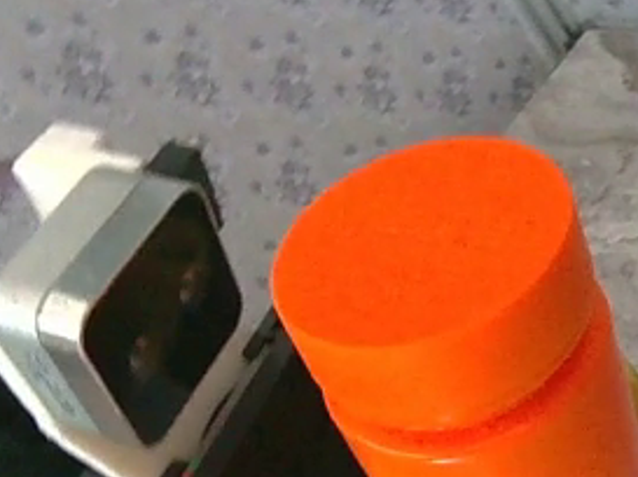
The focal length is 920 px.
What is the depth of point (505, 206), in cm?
13.9
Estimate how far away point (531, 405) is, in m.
0.143
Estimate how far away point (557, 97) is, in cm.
83.9
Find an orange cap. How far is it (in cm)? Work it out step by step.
Position in the image: (433, 288)
Opposite edges: (303, 354), (576, 217)
Span in the image = sqrt((576 - 303)^2 + (354 - 217)^2) = 305 px
Actual span ≈ 4.5 cm
Distance from the camera = focal length * actual span / span in the image = 920 * 4.5 / 305 = 13.6 cm
